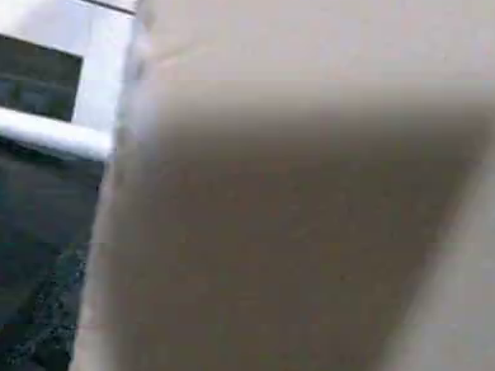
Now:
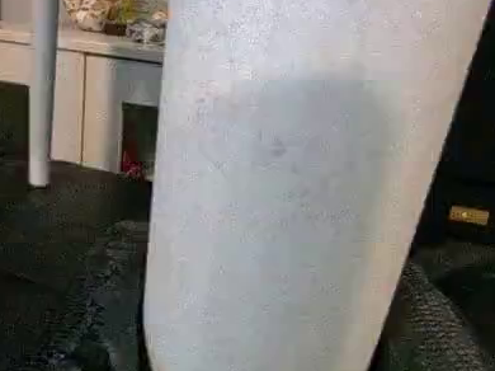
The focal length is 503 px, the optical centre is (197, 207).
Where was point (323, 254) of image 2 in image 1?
out of view
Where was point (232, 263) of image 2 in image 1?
out of view
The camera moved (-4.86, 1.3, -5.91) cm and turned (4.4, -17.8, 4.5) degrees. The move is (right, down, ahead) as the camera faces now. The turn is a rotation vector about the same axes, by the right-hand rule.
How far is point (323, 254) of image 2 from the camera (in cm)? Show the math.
Match in image 1: out of view, so can't triangulate
Estimated depth: about 6.0 cm
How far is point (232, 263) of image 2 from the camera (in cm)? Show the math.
Match in image 1: out of view, so can't triangulate
Estimated depth: about 6.2 cm
